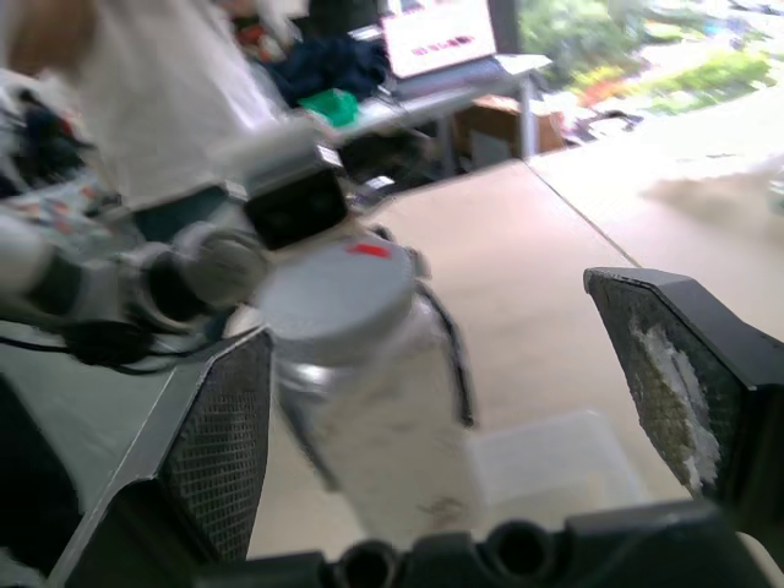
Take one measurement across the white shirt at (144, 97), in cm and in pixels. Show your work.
Physical span: about 34.8 cm
Edges: (85, 127), (239, 50)
Span in the image = sqrt((239 - 85)^2 + (127 - 50)^2) = 172 px
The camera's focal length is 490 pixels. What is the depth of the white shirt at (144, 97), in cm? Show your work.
Distance from the camera = focal length * physical span / span in the image = 490 * 34.8 / 172 = 99.1 cm
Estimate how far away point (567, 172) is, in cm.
64.1
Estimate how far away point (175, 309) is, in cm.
32.8
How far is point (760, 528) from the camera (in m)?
0.06
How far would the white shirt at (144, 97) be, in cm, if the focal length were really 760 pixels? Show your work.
Distance from the camera = focal length * physical span / span in the image = 760 * 34.8 / 172 = 153.8 cm
